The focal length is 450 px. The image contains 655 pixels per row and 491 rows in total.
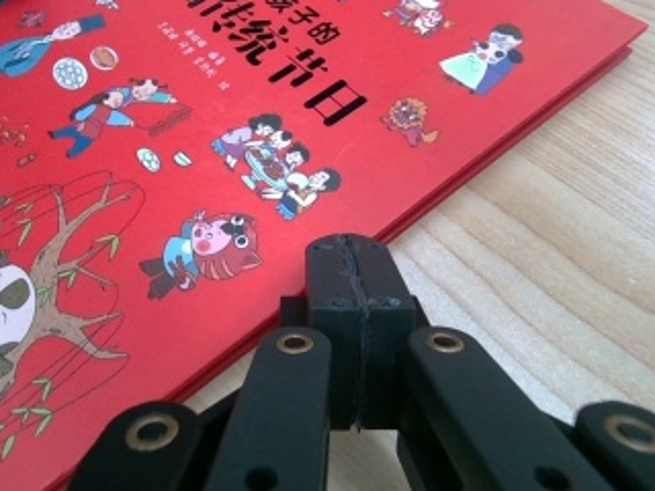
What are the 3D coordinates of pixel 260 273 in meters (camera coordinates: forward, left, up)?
(0.093, 0.014, -0.006)

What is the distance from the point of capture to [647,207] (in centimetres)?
12.3

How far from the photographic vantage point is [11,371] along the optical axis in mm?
84

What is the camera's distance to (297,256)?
0.312 ft

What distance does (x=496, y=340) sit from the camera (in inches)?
4.27

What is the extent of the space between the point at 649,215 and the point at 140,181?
132mm

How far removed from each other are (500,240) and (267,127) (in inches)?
2.69

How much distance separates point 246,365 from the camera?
0.091m

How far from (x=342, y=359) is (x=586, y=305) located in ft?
0.239

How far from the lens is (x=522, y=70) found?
122mm

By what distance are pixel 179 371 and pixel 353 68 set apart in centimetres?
9.3

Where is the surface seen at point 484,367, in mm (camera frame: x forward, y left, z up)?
(63, -22, -17)

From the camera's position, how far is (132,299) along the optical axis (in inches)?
3.57

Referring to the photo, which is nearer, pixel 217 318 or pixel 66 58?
pixel 217 318

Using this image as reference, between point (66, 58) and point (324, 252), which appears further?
point (66, 58)

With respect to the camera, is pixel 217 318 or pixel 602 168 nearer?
pixel 217 318

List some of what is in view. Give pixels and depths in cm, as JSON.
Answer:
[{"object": "red book", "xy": [127, 154], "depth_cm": 11.3}]

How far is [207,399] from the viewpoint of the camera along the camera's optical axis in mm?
88
